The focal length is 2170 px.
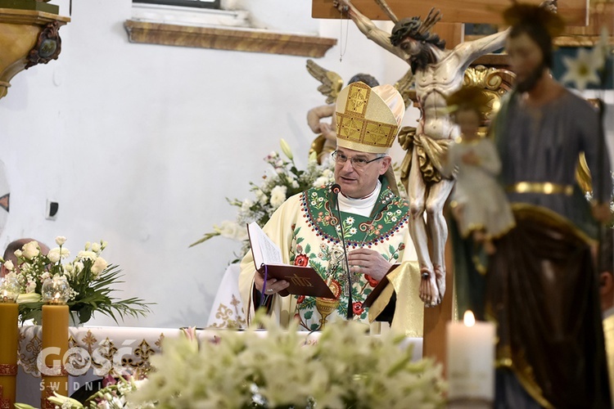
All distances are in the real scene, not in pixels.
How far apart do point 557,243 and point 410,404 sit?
34cm

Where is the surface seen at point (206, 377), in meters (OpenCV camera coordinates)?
(-0.16, 0.27, 3.43)

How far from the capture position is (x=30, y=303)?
26.5 ft

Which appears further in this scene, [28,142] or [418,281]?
[28,142]

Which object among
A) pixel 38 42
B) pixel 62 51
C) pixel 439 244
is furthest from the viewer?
pixel 62 51

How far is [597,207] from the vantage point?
343 cm

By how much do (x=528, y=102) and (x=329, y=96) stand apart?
11.6 m

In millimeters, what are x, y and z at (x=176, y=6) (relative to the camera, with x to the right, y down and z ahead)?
(-956, -1447, 15906)

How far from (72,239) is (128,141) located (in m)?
0.95

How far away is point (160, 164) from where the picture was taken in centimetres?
1559

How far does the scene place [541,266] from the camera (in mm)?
3352

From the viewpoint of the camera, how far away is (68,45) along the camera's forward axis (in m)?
14.9

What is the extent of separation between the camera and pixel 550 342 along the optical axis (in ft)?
10.8

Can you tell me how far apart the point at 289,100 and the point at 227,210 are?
0.97 m

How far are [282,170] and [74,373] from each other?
243 inches

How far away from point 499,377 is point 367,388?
230 mm

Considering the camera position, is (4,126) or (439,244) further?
(4,126)

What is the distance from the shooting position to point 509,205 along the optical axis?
11.0 ft

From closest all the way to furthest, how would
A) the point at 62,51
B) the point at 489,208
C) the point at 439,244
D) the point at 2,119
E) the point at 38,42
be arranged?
the point at 489,208, the point at 439,244, the point at 38,42, the point at 2,119, the point at 62,51

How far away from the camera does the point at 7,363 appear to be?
6.84m

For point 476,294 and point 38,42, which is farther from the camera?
point 38,42

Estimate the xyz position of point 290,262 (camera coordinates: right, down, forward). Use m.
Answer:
(-0.08, 0.27, 10.09)

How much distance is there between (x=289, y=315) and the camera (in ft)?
31.2
